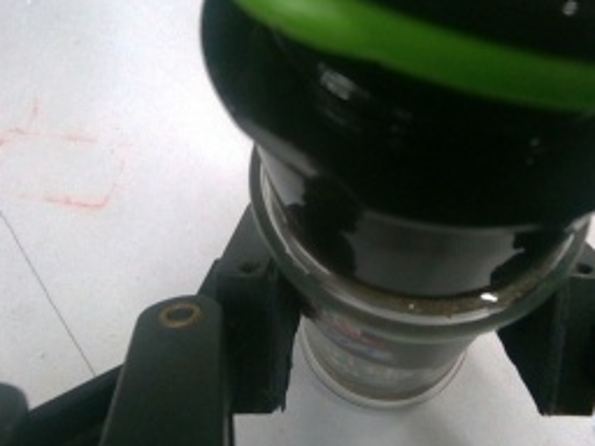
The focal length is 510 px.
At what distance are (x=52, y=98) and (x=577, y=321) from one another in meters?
0.168

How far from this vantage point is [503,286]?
0.209ft

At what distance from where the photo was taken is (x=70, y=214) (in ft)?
0.499

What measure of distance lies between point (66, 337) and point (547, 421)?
12.0cm

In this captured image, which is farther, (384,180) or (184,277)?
(184,277)

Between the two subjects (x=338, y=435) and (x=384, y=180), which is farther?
(x=338, y=435)

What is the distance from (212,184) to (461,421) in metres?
0.093

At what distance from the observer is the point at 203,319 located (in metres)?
0.068

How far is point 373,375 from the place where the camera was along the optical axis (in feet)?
0.287

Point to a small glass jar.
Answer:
(380, 370)

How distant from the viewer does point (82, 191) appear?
155 mm

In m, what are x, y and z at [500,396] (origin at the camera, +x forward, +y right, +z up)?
(0.118, 0.049, -0.042)

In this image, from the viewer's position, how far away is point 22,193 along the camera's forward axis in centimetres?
15.7

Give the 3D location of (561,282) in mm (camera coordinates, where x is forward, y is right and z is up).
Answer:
(67, 37, -8)

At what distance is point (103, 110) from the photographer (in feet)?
0.554

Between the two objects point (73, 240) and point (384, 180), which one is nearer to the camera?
point (384, 180)

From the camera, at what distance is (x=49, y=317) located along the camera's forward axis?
0.454 ft

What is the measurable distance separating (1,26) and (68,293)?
0.113 m
